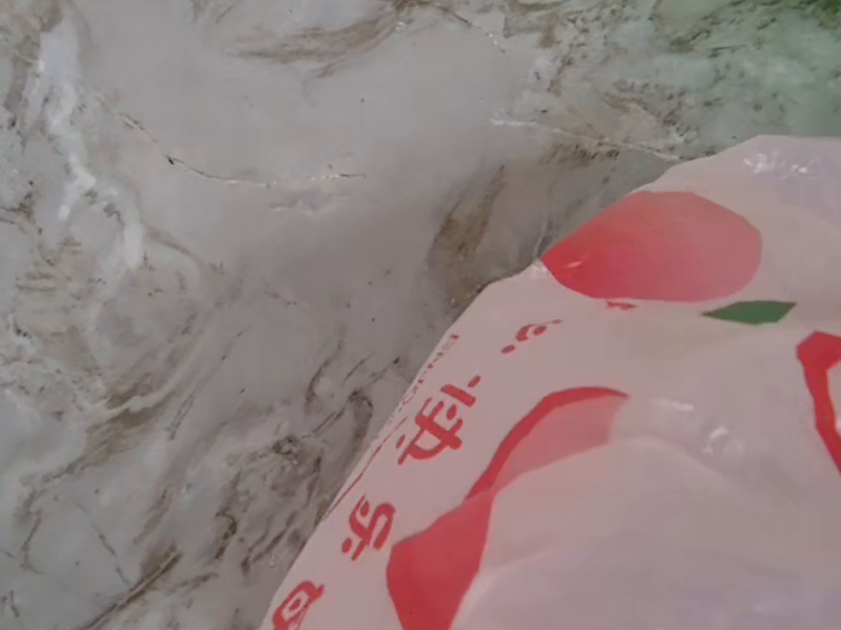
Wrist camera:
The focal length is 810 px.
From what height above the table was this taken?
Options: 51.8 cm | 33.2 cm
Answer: 33.2 cm
